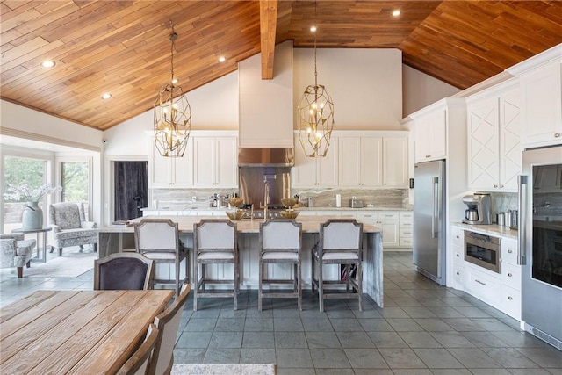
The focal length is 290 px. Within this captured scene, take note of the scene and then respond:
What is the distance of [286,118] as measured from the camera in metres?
6.25

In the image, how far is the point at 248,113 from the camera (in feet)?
20.4

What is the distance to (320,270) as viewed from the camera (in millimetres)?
3336

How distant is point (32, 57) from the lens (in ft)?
11.7

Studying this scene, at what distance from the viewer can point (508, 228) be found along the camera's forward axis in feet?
12.0

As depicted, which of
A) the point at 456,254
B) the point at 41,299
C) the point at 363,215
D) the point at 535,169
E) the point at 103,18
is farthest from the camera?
the point at 363,215

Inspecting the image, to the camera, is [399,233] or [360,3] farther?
[399,233]

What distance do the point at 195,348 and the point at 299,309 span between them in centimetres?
124

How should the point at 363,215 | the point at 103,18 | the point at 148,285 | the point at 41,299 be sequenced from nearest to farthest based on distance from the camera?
1. the point at 41,299
2. the point at 148,285
3. the point at 103,18
4. the point at 363,215

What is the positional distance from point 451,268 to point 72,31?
5.72 metres

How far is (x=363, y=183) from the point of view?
6.45m

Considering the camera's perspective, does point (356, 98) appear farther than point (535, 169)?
Yes

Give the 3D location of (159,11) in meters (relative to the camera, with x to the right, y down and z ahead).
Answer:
(-1.51, -2.17, 3.65)

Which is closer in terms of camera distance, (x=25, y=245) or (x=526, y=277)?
(x=526, y=277)

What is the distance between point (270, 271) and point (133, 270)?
78.1 inches

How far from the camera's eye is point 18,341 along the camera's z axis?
1.36 m

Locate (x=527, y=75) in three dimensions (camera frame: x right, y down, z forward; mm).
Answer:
(2423, -1097, 2898)

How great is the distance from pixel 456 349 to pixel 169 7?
4.80 metres

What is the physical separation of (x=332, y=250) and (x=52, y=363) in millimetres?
2632

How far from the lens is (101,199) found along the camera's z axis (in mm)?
6793

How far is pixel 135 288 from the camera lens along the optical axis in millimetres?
2230

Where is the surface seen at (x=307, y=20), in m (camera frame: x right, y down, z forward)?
(0.50, -3.12, 5.50)

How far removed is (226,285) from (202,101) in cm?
446
